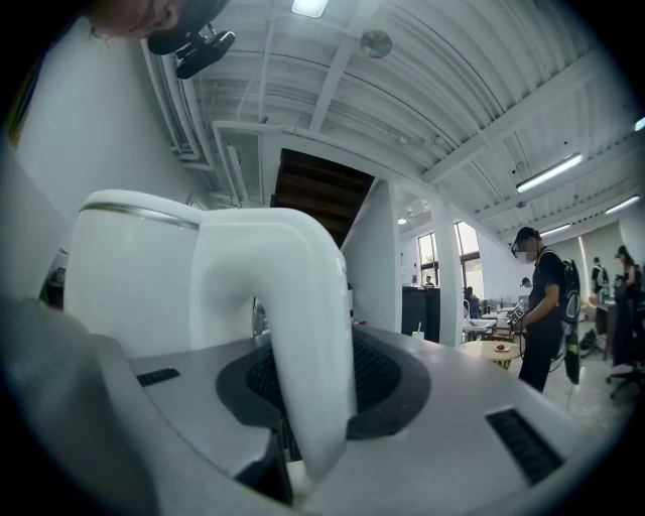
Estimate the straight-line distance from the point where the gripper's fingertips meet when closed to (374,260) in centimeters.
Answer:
199.3

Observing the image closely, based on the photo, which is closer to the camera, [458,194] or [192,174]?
[192,174]

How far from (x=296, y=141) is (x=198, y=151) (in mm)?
1312

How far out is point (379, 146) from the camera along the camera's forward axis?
1639mm

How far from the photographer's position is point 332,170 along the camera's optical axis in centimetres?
191.8

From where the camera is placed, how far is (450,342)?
1.475 meters

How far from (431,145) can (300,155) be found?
1.706 meters

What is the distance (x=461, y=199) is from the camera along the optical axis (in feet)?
7.269

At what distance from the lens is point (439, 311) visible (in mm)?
1889

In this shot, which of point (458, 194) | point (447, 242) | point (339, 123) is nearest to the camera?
point (339, 123)

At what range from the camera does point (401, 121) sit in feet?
4.110

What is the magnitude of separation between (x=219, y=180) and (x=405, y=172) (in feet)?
9.576

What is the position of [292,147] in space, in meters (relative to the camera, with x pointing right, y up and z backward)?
(-0.356, 1.231, -1.522)

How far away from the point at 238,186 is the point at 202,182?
0.732 m

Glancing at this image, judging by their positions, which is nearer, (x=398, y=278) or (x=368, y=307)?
(x=398, y=278)

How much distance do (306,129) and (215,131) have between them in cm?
103.9

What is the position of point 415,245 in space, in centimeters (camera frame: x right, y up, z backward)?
(312.5, 31.6, -472.0)

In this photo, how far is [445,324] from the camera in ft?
5.294

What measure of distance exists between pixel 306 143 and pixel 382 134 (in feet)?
2.975

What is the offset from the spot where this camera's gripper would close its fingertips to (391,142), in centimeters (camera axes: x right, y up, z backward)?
(84.8, 144.7, -144.3)

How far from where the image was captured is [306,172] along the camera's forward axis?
1.945 metres

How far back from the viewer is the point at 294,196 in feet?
7.177

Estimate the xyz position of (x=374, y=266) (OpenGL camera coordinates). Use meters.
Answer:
(0.671, -0.158, -1.959)

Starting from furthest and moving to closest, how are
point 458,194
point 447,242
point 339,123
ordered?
point 458,194 → point 447,242 → point 339,123

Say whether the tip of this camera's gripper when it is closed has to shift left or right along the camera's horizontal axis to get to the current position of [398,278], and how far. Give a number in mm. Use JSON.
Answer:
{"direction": "right", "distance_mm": 836}

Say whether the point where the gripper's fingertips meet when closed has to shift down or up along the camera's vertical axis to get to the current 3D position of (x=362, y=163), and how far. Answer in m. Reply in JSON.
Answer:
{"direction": "up", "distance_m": 1.166}

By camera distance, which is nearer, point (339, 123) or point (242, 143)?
point (339, 123)
